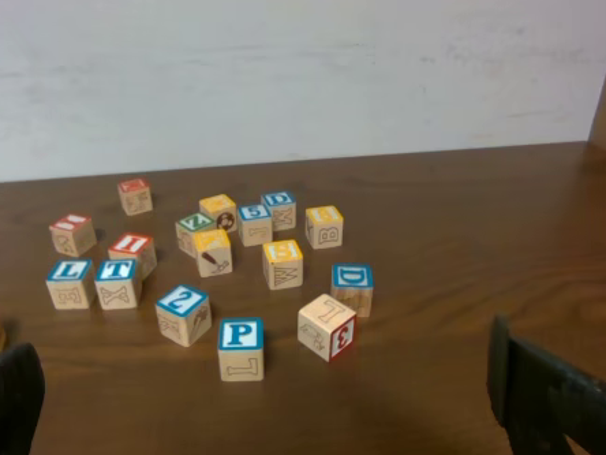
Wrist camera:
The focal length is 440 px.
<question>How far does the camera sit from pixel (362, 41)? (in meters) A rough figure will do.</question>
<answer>0.56 meters.</answer>
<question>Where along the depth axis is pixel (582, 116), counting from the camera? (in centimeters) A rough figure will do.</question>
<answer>It's 68 centimeters away.</answer>
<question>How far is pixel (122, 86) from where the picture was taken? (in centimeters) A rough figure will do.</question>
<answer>53 centimeters.</answer>
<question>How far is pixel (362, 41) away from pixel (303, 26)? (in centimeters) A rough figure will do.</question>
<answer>Around 8 centimeters.</answer>
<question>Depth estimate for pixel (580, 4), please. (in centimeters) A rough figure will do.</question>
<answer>60 centimeters, roughly.</answer>
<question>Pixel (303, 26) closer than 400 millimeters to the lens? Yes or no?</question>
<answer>No.</answer>
